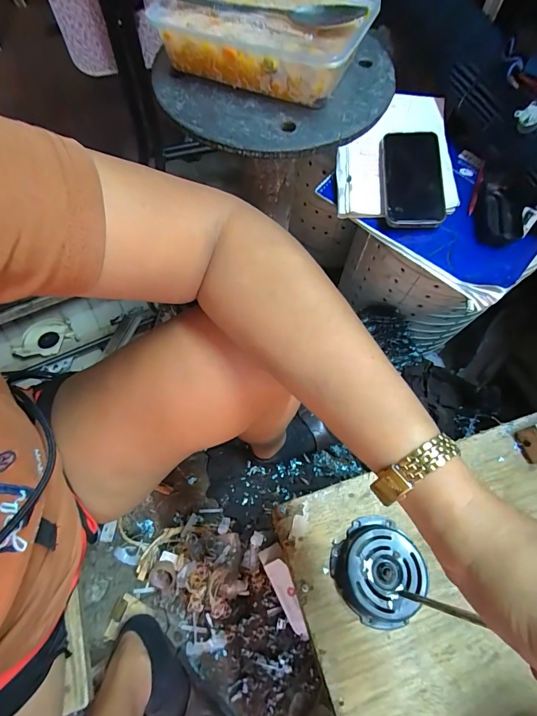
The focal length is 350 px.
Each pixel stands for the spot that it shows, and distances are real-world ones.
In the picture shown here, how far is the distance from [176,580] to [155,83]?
69.5 centimetres

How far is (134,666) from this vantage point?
484 mm

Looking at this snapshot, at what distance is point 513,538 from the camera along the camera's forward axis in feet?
0.492

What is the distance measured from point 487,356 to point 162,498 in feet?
2.360

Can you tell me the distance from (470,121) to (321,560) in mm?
640

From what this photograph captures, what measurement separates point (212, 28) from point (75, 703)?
28.53 inches

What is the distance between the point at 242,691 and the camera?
56.4cm

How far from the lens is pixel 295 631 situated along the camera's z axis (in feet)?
1.942

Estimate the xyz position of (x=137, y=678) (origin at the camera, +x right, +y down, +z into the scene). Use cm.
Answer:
(-17.5, 42.6, 46.9)

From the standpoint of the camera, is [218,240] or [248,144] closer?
[218,240]

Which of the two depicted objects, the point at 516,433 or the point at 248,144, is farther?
the point at 516,433

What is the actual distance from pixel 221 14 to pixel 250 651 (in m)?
0.814

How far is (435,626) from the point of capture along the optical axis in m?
0.341

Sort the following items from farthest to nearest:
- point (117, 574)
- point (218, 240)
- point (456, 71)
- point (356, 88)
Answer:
1. point (117, 574)
2. point (456, 71)
3. point (356, 88)
4. point (218, 240)

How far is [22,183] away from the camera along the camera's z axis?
0.162m

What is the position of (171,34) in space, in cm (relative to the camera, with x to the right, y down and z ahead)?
(-7.6, -25.4, 27.5)

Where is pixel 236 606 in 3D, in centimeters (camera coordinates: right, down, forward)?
(-5.6, 42.2, 60.0)

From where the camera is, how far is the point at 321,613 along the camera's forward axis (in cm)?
34.5

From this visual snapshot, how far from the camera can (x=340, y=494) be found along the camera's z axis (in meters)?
0.392

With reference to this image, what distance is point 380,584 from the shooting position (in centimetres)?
33.4

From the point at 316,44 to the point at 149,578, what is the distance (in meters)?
0.753

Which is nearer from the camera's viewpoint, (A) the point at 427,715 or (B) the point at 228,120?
(B) the point at 228,120

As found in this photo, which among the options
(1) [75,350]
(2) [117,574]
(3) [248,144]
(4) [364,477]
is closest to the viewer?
(3) [248,144]
